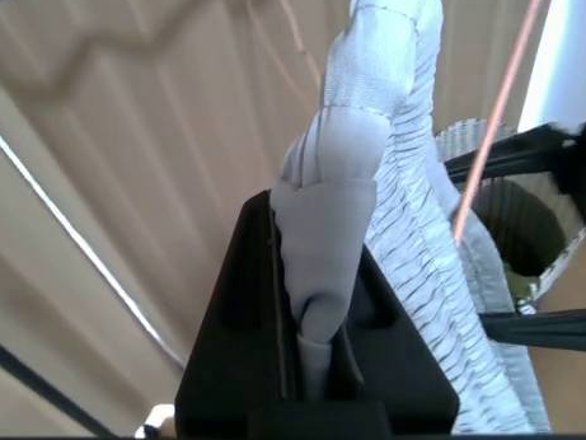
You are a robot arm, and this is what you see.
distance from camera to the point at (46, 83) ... 0.598 m
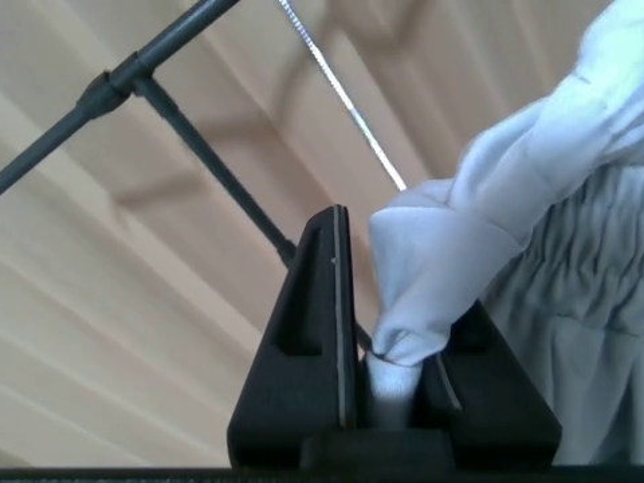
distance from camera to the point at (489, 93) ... 0.678 m
